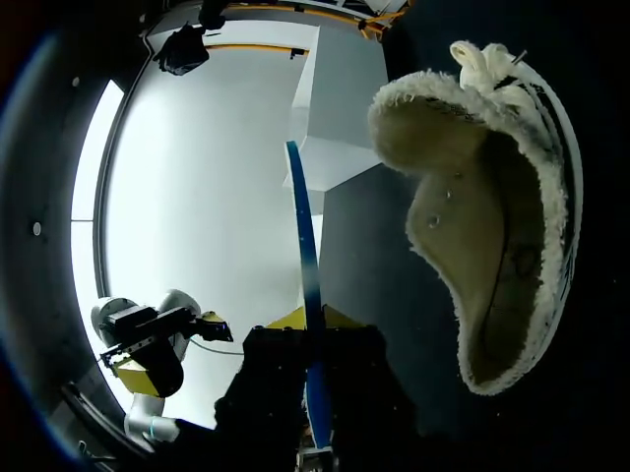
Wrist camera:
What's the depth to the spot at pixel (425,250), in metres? Close to 0.112 m.
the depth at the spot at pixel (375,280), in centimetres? Roughly 33.1 cm.
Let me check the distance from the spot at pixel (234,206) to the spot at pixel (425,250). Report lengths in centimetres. 140.5 cm
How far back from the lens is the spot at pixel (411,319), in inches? 9.0 in.
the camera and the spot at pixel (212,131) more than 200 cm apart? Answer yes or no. No
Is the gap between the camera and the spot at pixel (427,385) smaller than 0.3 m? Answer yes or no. Yes
